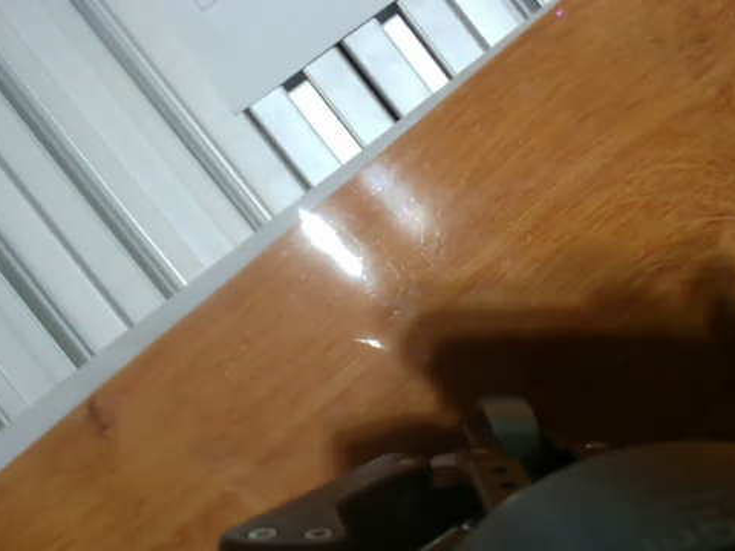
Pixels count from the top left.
So is the spot at pixel x=250, y=493 further from the camera than 0.1 metres, would you say?
Yes.
How far off is the spot at pixel x=457, y=311 from whoever took this picture?
0.278 metres.
How much distance separates the camera from the spot at pixel x=571, y=117?
0.277 metres.
